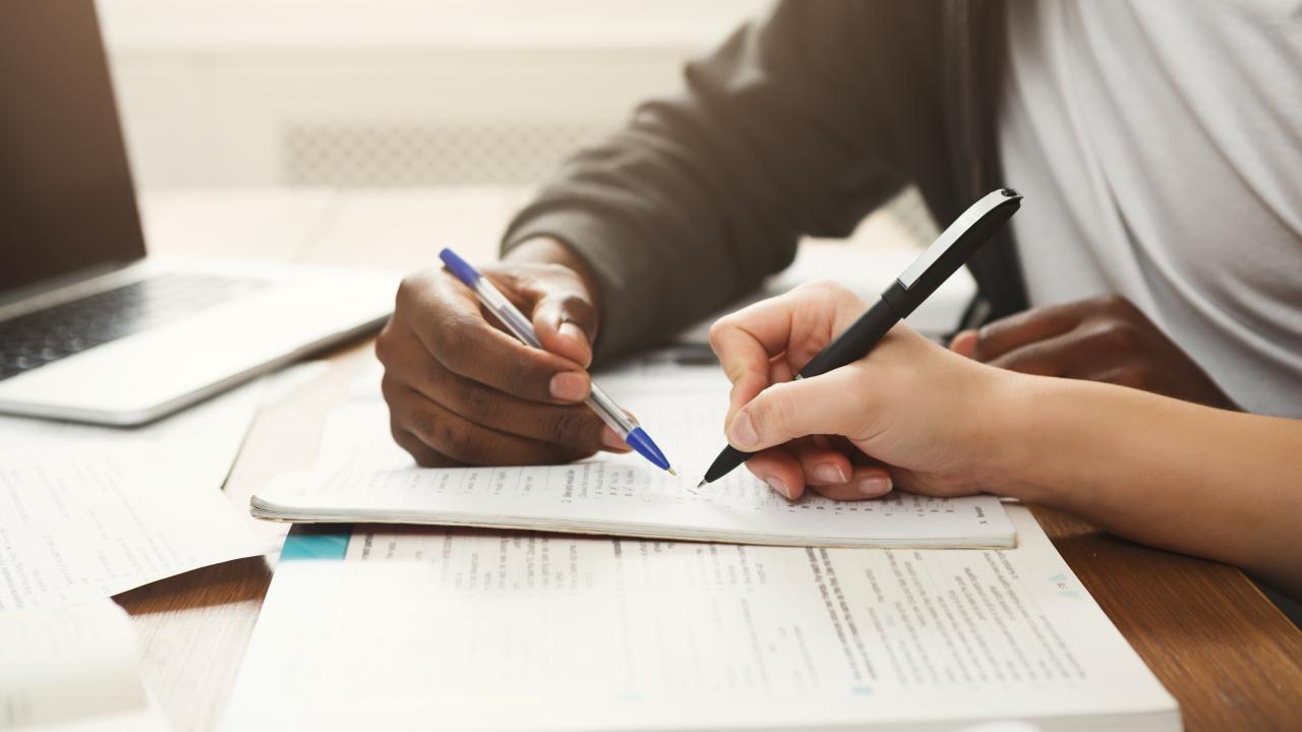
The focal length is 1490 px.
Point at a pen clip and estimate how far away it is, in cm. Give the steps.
Location: (956, 233)
Endpoints: (900, 283), (1009, 188)
Size in pixels = sqrt((1009 - 900)^2 + (283 - 188)^2) = 145 px
Physical size ≈ 4.2 cm
Distance = focal length * physical size / size in pixels = 1490 * 4.2 / 145 = 43.2 cm
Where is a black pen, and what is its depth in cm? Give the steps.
Location: (900, 297)
Endpoints: (697, 485), (1014, 190)
Size in pixels = sqrt((1014 - 697)^2 + (485 - 190)^2) = 433 px
Physical size ≈ 12.7 cm
Distance = focal length * physical size / size in pixels = 1490 * 12.7 / 433 = 43.7 cm
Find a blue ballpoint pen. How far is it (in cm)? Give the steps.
Location: (533, 341)
Endpoints: (441, 251), (675, 473)
Size in pixels = sqrt((675 - 441)^2 + (473 - 251)^2) = 323 px
Physical size ≈ 10.8 cm
Distance = focal length * physical size / size in pixels = 1490 * 10.8 / 323 = 49.8 cm
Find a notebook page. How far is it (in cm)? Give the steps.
Location: (629, 485)
Endpoints: (264, 490), (999, 505)
Size in pixels = sqrt((999 - 264)^2 + (505 - 490)^2) = 735 px
Physical size ≈ 22.3 cm
Distance = focal length * physical size / size in pixels = 1490 * 22.3 / 735 = 45.2 cm
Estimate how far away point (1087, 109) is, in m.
0.618
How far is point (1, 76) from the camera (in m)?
0.662
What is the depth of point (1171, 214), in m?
0.564
